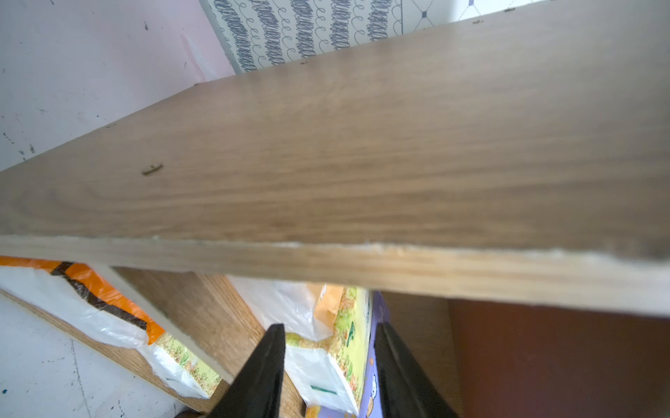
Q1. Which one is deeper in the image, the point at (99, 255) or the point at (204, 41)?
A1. Looks like the point at (204, 41).

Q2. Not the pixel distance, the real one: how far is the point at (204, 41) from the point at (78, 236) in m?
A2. approx 0.360 m

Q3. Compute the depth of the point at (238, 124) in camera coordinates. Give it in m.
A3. 0.113 m or so.

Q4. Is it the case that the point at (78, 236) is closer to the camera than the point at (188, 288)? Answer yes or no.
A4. Yes

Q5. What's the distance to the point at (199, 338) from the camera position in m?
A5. It's roughly 0.107 m from the lens.

